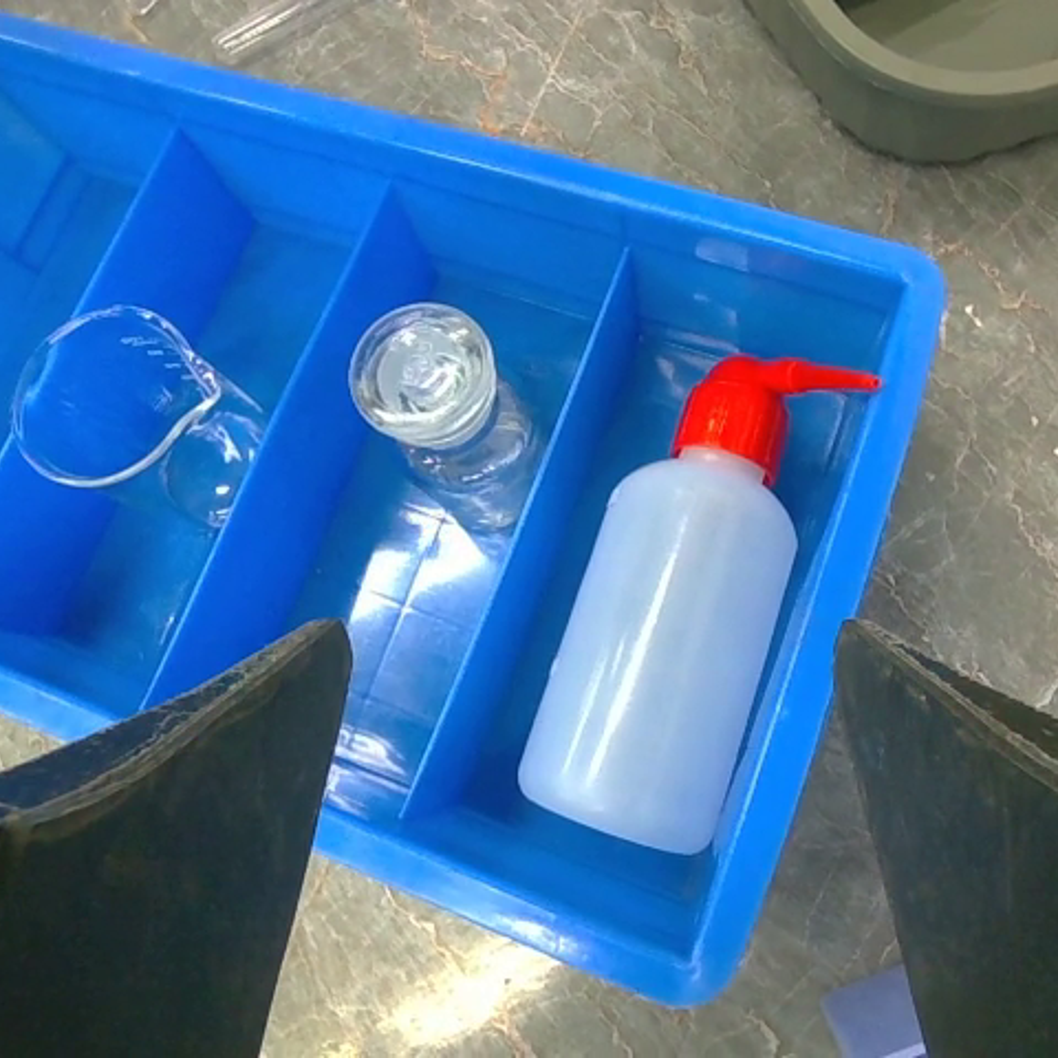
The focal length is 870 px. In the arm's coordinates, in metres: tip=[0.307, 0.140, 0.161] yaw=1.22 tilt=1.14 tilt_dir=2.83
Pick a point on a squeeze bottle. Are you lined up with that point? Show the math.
Squeeze bottle: pixel (655, 673)
Where the gripper would land, going straight down: (616, 698)
Gap right in the picture ≈ 0.011 m
Gap up in the picture ≈ 0.007 m
Picture right, in the arm's axes = (cos(yaw), sin(yaw)) = (cos(1.22), sin(1.22)) = (0.344, 0.939)
Picture up, in the arm's axes = (-sin(yaw), cos(yaw)) = (-0.939, 0.344)
Move = gap right · picture right + gap up · picture up = 0.011 · (0.344, 0.939) + 0.007 · (-0.939, 0.344) = (-0.003, 0.013) m
New position = tip + move = (0.307, 0.140) + (-0.003, 0.013) = (0.304, 0.153) m
Length of the move = √((-0.003)² + 0.013²) = 0.013 m
Lined up (within 0.02 m)? 0.013 < 0.02, so yes
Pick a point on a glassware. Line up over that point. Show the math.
Glassware: pixel (115, 406)
Where the gripper would land, going straight down: (616, 698)
Gap right in the picture ≈ -0.178 m
Gap up in the picture ≈ 0.106 m
Picture right, in the arm's axes = (cos(yaw), sin(yaw)) = (cos(1.22), sin(1.22)) = (0.344, 0.939)
Picture up, in the arm's axes = (-sin(yaw), cos(yaw)) = (-0.939, 0.344)
Move = gap right · picture right + gap up · picture up = -0.178 · (0.344, 0.939) + 0.106 · (-0.939, 0.344) = (-0.161, -0.131) m
New position = tip + move = (0.307, 0.140) + (-0.161, -0.131) = (0.146, 0.009) m
Length of the move = √((-0.161)² + (-0.131)²) = 0.208 m
Lined up before moving (within 0.02 m)? 0.208 ≥ 0.02, so no
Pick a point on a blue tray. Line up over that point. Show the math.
Blue tray: pixel (82, 175)
Where the gripper would land, going straight down: (616, 698)
Gap right in the picture ≈ -0.219 m
Gap up in the picture ≈ 0.217 m
Picture right, in the arm's axes = (cos(yaw), sin(yaw)) = (cos(1.22), sin(1.22)) = (0.344, 0.939)
Picture up, in the arm's axes = (-sin(yaw), cos(yaw)) = (-0.939, 0.344)
Move = gap right · picture right + gap up · picture up = -0.219 · (0.344, 0.939) + 0.217 · (-0.939, 0.344) = (-0.279, -0.131) m
New position = tip + move = (0.307, 0.140) + (-0.279, -0.131) = (0.028, 0.009) m
Length of the move = √((-0.279)² + (-0.131)²) = 0.308 m
Lined up before moving (within 0.02 m)? 0.308 ≥ 0.02, so no
